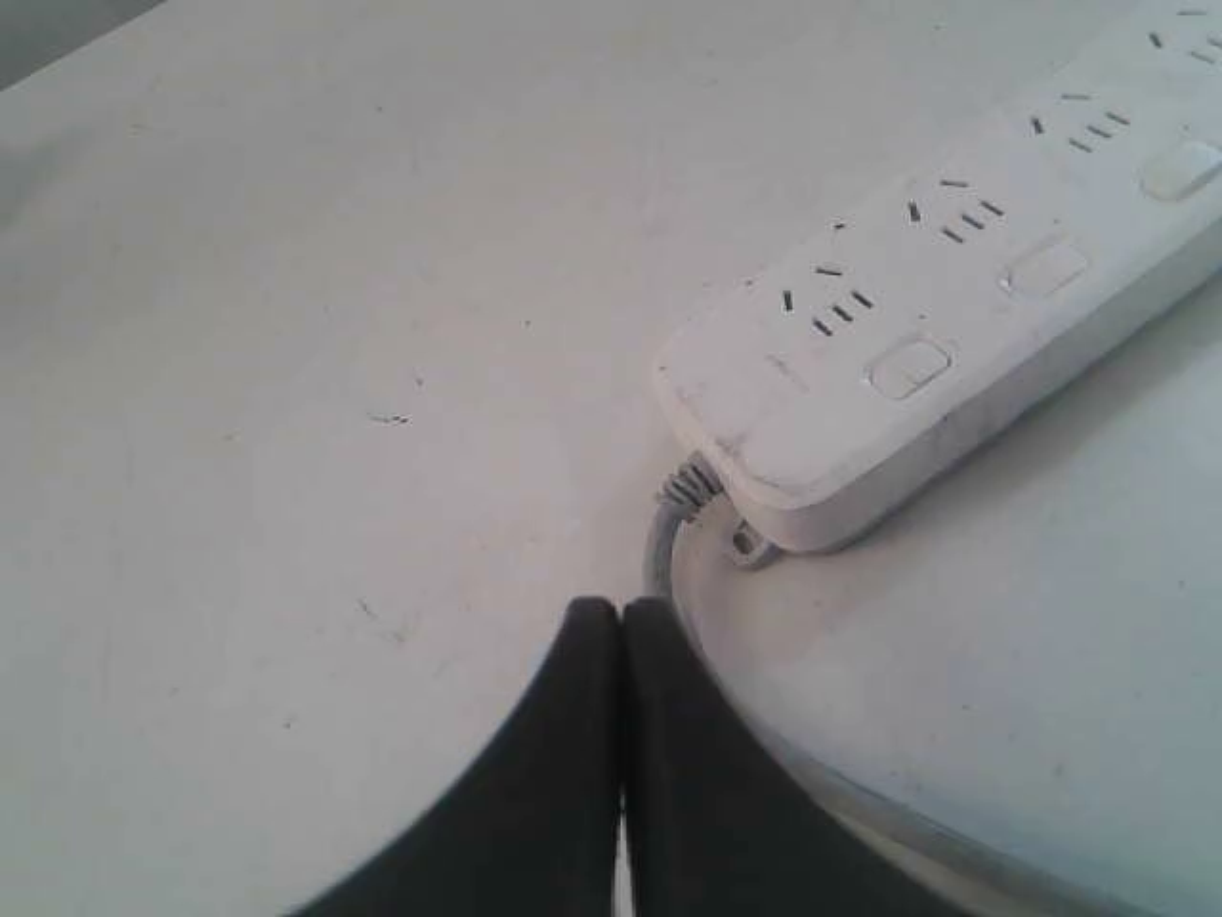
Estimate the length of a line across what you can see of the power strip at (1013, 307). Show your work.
True size: about 6.5 cm
Opposite edges: (917, 175), (1067, 380)
Apparent size = sqrt((1067 - 917)^2 + (380 - 175)^2) = 254 px
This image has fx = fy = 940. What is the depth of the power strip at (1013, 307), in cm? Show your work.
Depth = focal length * true size / apparent size = 940 * 6.5 / 254 = 24.1 cm
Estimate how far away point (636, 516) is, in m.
0.25
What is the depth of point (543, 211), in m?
0.35
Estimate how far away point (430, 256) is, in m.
0.35
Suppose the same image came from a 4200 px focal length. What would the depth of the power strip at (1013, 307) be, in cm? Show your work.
Depth = focal length * true size / apparent size = 4200 * 6.5 / 254 = 107.5 cm
